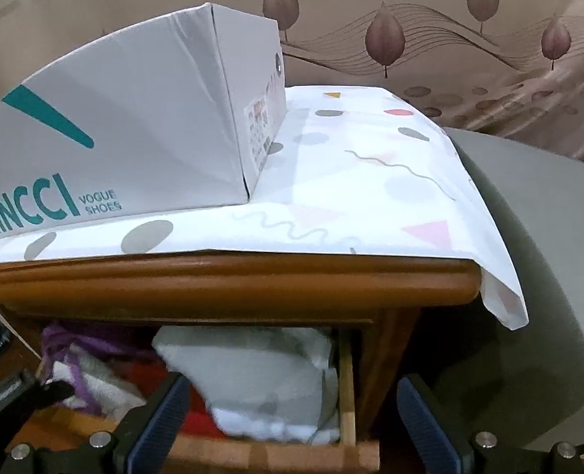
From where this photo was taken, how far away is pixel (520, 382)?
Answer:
approximately 175 mm
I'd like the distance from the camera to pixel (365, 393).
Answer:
approximately 271 mm
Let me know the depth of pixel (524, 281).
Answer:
approximately 188 mm
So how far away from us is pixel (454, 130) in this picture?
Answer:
approximately 394 mm
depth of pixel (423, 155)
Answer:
approximately 225 mm
